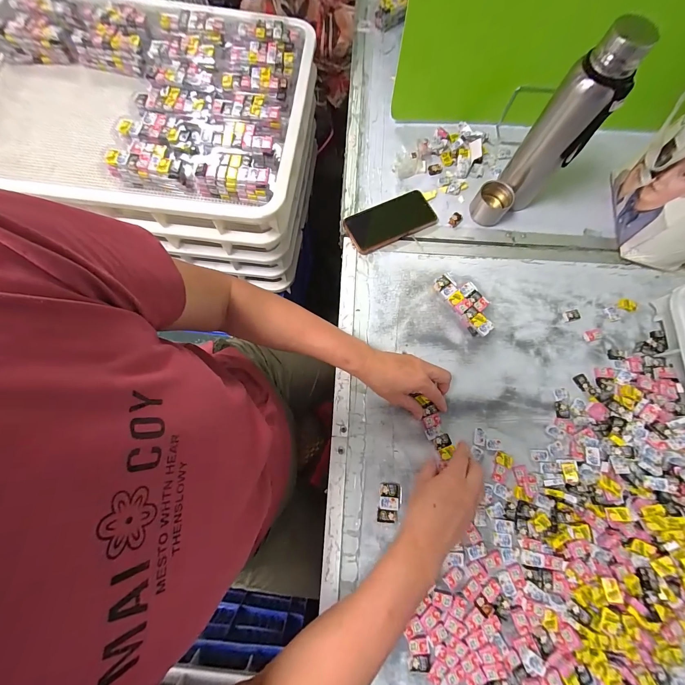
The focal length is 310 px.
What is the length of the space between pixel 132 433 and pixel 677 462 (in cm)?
66.5

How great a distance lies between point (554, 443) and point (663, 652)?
26.8 centimetres

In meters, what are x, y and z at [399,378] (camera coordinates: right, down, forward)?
(0.080, 0.051, 0.430)

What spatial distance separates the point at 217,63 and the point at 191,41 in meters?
0.055

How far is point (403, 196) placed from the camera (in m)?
0.588

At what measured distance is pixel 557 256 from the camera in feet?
1.855

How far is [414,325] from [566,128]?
0.352 meters

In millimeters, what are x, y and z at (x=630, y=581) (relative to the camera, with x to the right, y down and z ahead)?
(381, 317, 406)

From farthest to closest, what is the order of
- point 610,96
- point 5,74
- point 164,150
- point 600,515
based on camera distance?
point 5,74, point 164,150, point 600,515, point 610,96

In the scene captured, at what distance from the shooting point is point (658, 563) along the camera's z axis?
0.405 metres

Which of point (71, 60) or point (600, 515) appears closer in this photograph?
point (600, 515)

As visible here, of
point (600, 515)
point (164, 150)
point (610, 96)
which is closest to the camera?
point (610, 96)

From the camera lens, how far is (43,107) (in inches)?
22.58

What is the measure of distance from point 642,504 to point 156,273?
2.183 feet

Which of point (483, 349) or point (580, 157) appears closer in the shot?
point (483, 349)

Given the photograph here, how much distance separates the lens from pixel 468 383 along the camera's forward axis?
50.4 centimetres

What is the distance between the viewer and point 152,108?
532mm

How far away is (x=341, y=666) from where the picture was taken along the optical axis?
28.7 cm

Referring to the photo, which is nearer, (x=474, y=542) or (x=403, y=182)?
(x=474, y=542)

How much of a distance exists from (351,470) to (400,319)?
258mm

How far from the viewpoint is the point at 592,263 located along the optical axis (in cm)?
56.7

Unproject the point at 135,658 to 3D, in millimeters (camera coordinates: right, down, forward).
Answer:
(-128, 196, 190)

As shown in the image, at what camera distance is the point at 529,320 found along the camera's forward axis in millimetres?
534
